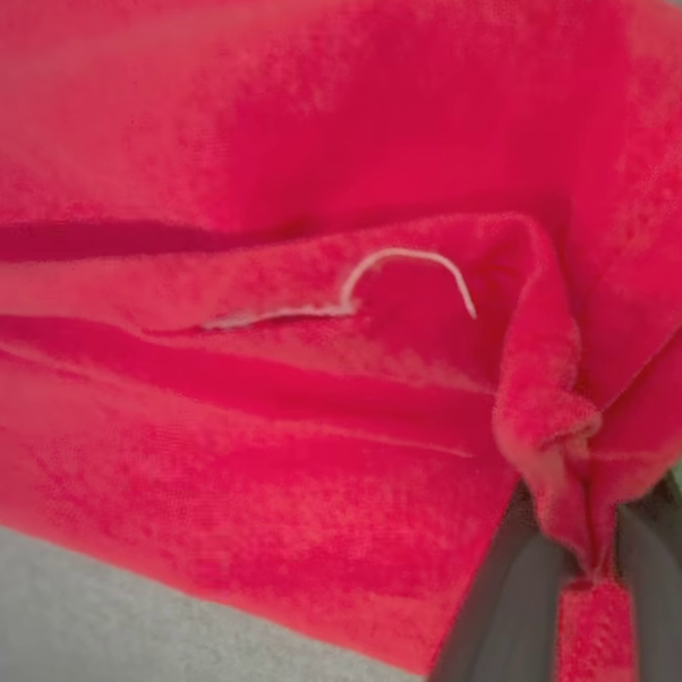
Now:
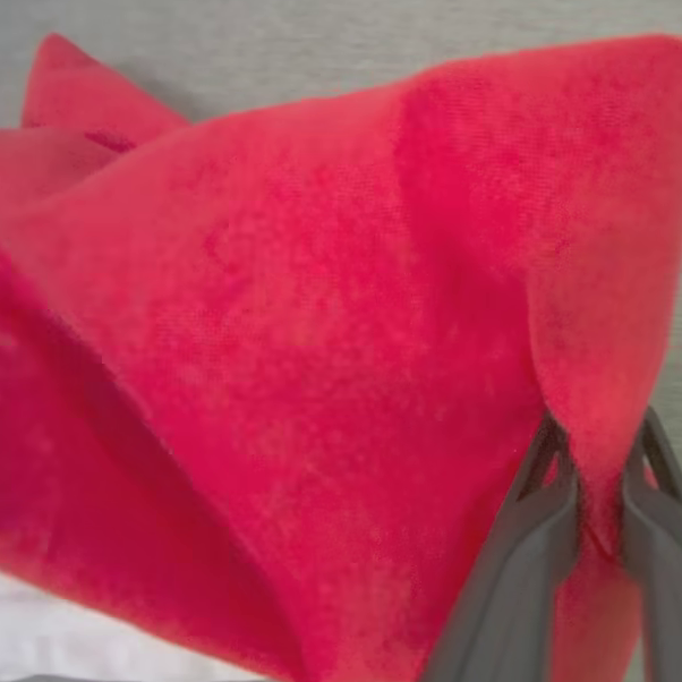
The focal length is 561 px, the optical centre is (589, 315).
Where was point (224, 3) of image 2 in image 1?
out of view
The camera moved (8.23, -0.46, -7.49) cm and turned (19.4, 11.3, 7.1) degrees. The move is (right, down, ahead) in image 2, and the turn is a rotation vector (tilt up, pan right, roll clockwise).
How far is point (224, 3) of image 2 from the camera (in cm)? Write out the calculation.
Match in image 1: out of view, so can't triangulate
Estimated depth ≈ 18.9 cm
